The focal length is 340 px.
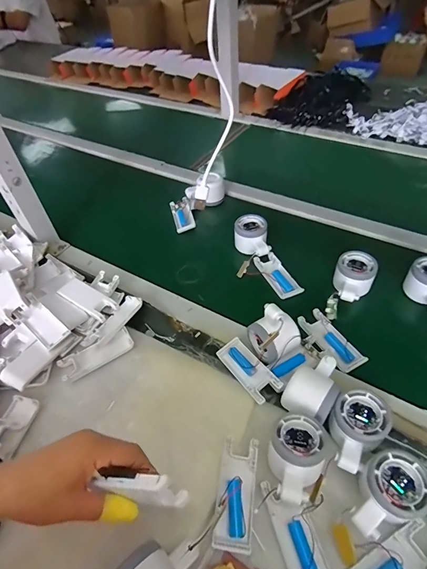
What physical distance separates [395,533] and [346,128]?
0.926m

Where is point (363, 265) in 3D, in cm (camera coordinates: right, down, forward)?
(23.4, -2.9, 53.6)

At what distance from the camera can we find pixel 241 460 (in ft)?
1.264

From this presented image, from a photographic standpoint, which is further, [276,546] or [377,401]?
[377,401]

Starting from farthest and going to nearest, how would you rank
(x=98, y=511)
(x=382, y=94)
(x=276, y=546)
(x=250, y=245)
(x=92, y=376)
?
1. (x=382, y=94)
2. (x=250, y=245)
3. (x=92, y=376)
4. (x=276, y=546)
5. (x=98, y=511)

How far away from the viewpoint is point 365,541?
333 millimetres

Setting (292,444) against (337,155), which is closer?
(292,444)

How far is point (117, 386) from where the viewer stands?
1.511 ft

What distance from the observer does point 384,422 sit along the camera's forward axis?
0.368 m

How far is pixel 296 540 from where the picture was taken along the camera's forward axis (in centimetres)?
33.4

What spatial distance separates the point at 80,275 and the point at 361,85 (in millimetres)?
1078

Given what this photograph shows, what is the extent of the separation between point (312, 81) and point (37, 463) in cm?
123.2

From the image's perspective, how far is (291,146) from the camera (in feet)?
3.063

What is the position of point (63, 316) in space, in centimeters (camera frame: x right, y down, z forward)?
(-22.7, 4.8, 52.1)

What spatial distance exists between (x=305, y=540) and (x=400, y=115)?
37.61 inches

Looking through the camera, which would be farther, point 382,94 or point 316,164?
point 382,94

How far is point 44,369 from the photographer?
0.475m

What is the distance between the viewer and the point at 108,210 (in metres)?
0.844

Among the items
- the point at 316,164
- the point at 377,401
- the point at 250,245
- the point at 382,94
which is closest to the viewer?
the point at 377,401

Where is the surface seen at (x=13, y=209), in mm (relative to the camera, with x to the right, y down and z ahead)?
(-353, -133, 608)

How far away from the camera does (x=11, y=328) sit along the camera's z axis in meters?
0.503

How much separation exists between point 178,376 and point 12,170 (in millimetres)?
429

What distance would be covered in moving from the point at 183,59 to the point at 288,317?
1.320 metres
